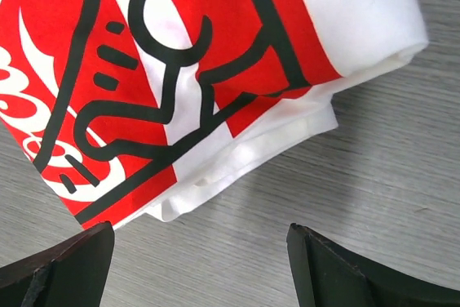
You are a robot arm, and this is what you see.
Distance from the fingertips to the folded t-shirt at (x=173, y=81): 7.3 cm.
